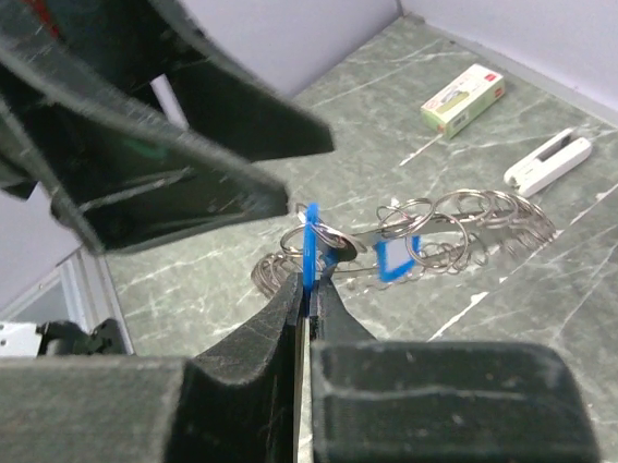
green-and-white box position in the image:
<463, 98>
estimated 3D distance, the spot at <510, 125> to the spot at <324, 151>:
48.8 cm
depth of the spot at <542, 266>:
48.1 cm
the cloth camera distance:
not in the image
